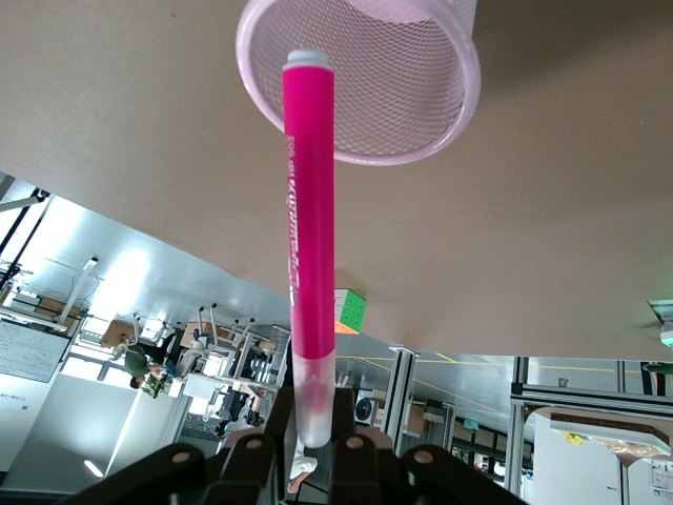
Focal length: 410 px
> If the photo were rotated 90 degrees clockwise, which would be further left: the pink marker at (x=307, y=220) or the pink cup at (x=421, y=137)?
the pink marker
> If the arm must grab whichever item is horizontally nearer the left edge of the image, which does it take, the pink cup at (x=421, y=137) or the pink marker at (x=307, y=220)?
the pink marker
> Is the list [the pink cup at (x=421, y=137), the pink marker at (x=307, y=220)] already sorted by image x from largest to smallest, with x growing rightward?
yes
